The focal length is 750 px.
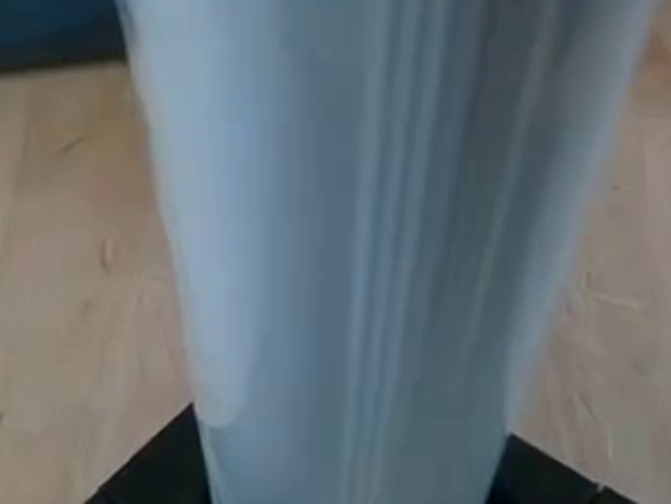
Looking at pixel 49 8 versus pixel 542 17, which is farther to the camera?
pixel 49 8

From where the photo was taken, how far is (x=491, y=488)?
7.8cm

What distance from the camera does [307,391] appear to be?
0.209 ft

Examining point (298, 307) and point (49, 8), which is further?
point (49, 8)

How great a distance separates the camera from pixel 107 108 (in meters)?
0.182

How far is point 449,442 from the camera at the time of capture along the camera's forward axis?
0.069 metres

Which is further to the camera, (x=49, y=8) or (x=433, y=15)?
(x=49, y=8)

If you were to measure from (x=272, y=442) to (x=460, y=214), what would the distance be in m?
0.027

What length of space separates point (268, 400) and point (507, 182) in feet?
0.088

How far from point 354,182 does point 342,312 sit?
0.011 m

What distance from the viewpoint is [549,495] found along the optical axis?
0.075m

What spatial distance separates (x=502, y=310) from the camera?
6.3 centimetres

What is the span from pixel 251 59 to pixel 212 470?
0.043 m

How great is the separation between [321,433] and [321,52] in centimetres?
3.3

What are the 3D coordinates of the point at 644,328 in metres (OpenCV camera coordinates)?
(0.054, 0.014, 0.138)

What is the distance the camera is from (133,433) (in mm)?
128

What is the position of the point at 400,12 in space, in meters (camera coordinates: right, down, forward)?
(0.004, -0.015, 0.048)

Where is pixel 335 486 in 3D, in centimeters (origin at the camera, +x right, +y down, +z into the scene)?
(0.0, 2.2, 6.9)

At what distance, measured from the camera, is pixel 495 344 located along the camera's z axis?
6.5cm

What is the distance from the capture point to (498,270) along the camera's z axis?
0.061 metres
